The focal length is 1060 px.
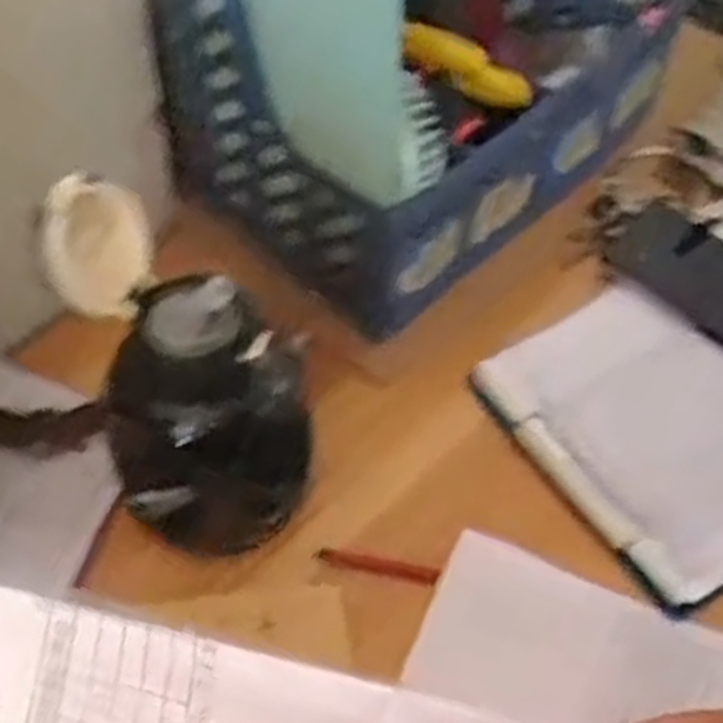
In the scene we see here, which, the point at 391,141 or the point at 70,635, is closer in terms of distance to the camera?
the point at 70,635

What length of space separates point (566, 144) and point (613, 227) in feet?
0.264

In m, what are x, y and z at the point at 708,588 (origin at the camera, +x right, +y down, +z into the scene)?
(0.220, 0.147, 0.682)

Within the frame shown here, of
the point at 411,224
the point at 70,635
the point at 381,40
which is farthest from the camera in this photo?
the point at 411,224

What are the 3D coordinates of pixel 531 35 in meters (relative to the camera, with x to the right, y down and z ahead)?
(0.125, -0.239, 0.879)

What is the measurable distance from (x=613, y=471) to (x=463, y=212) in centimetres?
20.3

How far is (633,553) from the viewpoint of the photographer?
2.291 feet

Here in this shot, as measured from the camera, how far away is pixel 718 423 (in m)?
0.770

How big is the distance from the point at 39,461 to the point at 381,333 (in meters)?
0.262

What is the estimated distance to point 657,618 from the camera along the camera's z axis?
0.668m

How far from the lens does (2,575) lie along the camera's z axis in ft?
2.343

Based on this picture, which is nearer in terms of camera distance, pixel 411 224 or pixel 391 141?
pixel 391 141

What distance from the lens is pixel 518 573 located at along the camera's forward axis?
67.1 centimetres

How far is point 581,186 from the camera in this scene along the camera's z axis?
85.2 cm

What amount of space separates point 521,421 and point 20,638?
1.711ft

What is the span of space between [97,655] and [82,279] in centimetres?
32.1

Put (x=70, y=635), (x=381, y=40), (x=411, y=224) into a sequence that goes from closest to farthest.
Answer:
(x=70, y=635), (x=381, y=40), (x=411, y=224)

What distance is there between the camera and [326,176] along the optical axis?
2.321 ft

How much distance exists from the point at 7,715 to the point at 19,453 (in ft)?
1.574

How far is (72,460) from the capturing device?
0.702 m

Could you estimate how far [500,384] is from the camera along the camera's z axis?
757 mm

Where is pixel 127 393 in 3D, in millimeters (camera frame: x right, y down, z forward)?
(-129, 19, 577)
